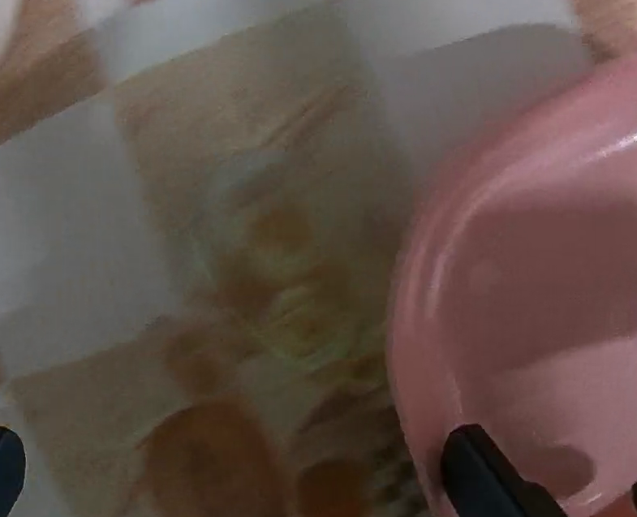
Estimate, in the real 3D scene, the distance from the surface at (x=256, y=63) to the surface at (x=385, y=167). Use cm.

roughly 4.5 cm

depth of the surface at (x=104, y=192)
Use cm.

About 13.4 cm from the camera.

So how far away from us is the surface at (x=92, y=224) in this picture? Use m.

About 0.135 m.

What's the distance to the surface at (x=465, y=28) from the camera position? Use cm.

It's roughly 12.8 cm from the lens.

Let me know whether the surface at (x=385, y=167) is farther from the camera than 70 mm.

yes

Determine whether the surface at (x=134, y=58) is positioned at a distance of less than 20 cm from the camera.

yes

